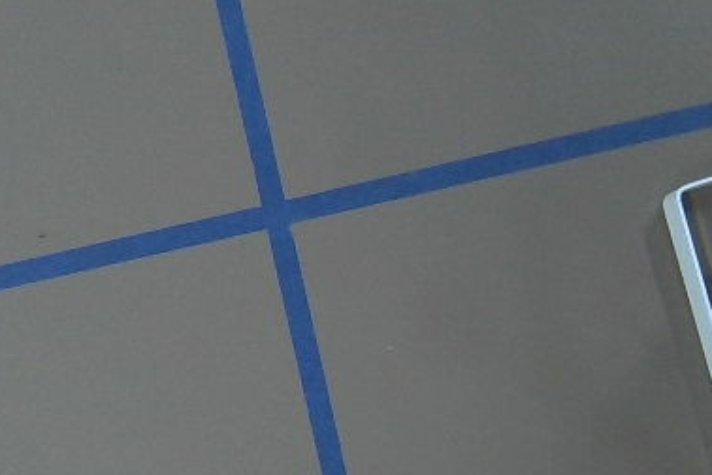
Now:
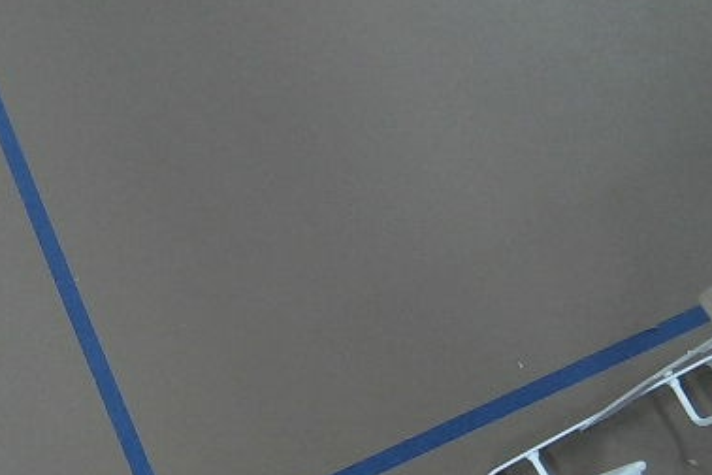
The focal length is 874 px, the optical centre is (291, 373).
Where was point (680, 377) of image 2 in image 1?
out of view
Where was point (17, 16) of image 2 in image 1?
out of view
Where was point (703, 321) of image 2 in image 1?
out of view
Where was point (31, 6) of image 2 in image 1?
out of view
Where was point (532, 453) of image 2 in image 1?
out of view
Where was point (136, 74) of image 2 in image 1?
out of view
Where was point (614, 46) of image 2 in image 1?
out of view
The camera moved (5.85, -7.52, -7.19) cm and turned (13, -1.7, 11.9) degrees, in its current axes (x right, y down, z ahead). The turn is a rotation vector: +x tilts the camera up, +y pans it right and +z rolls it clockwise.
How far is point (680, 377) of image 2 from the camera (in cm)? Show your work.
Same point in image 1: out of view, so can't triangulate
Depth by eye ≈ 44.0 cm
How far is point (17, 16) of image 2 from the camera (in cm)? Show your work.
Same point in image 1: out of view, so can't triangulate
Depth by eye ≈ 52.6 cm
